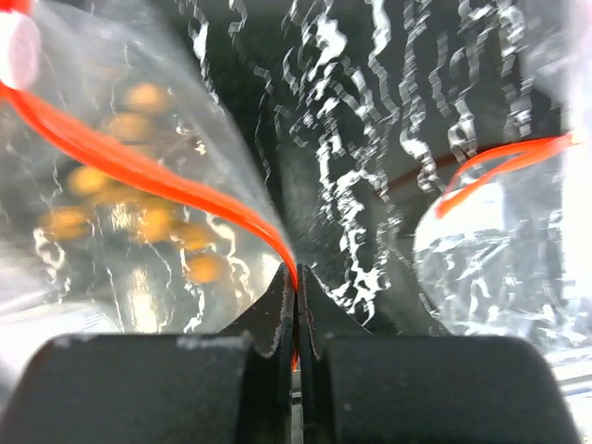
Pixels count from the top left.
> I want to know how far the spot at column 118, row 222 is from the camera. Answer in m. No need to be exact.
0.36 m.
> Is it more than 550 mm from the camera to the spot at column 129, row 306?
No.
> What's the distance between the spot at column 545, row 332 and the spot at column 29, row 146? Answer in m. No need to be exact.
0.60 m.
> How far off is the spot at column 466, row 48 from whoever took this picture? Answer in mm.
377 mm.
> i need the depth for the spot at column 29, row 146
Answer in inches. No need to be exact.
13 in.
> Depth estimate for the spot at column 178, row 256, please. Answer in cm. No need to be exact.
38 cm.
